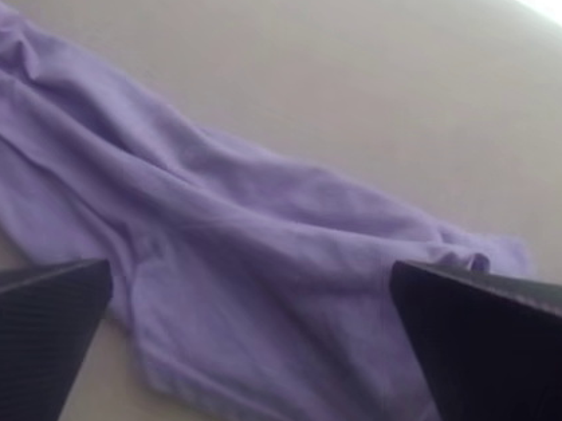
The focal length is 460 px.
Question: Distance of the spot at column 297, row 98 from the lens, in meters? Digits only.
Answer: 0.304

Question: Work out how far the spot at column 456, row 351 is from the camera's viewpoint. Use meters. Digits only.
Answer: 0.080

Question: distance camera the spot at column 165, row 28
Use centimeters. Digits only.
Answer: 33.3

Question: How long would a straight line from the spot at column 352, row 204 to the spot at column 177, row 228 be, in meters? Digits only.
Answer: 0.105

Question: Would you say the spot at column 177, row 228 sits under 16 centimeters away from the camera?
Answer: No

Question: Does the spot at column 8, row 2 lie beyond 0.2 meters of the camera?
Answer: Yes

